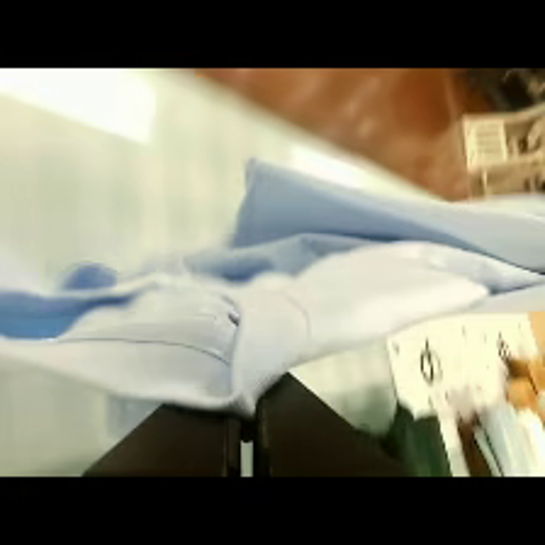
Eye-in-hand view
Q1. Let me know how far beyond point (71, 392) point (144, 193) sits along the viewing direction.
A: 11 cm
B: 6 cm
A1. A

Q2. Let me know how far beyond point (81, 266) point (354, 402) sits along the viewing direction.
A: 19 cm
B: 12 cm
C: 30 cm
D: 7 cm
A2. C

Q3. Measure point (144, 193) to point (27, 110), straight line.
A: 15 cm
B: 6 cm
C: 10 cm
D: 22 cm
A3. A

